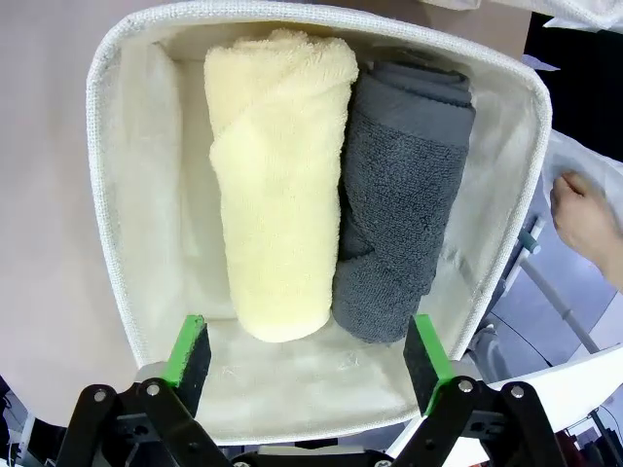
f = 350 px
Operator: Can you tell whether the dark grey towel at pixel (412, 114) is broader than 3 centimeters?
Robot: yes
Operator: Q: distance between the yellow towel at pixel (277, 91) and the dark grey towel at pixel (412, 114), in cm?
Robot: 6.7 centimeters
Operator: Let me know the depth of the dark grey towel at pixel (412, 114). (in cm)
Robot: 16.4 centimeters
